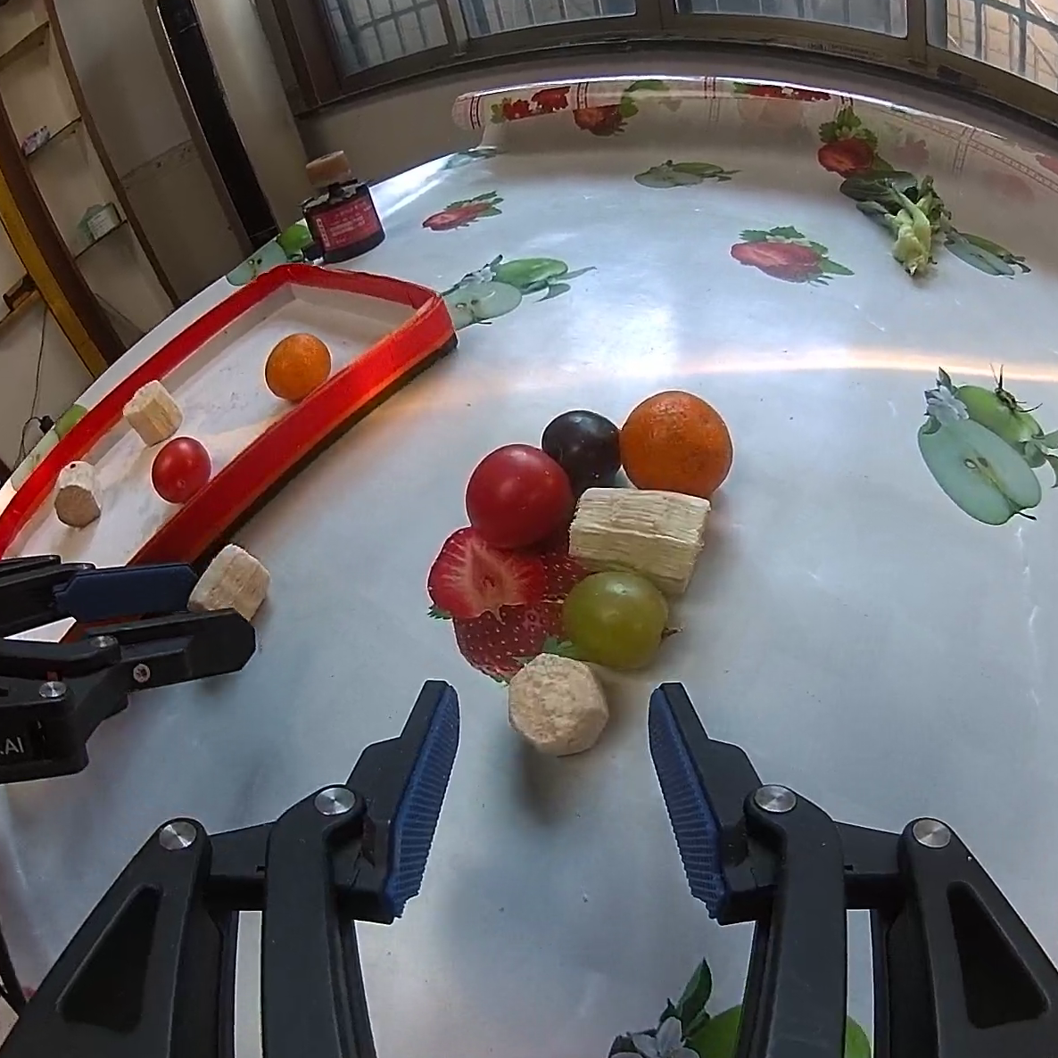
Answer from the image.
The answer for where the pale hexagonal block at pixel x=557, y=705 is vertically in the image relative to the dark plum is down.
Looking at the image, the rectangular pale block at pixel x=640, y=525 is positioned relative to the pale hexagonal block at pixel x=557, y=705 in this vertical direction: up.
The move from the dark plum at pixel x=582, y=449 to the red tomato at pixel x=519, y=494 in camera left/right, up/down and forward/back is 19 millimetres left, 16 millimetres down and 11 millimetres back.
